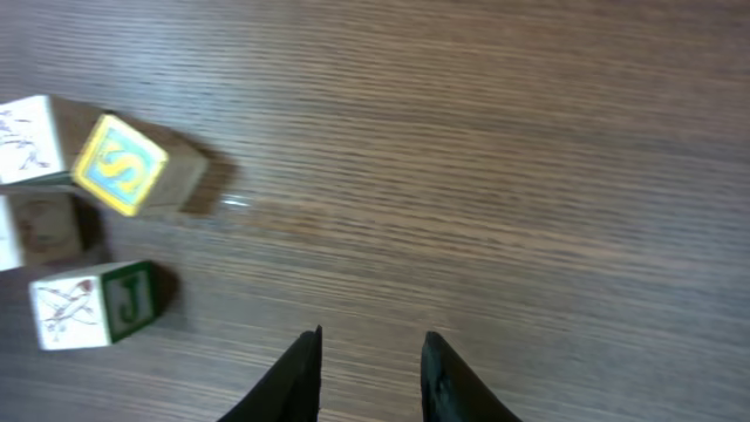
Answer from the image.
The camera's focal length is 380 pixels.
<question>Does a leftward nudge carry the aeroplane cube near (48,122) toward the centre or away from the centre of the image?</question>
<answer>away from the centre</answer>
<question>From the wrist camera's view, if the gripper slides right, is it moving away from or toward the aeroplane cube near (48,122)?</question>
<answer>away from</answer>
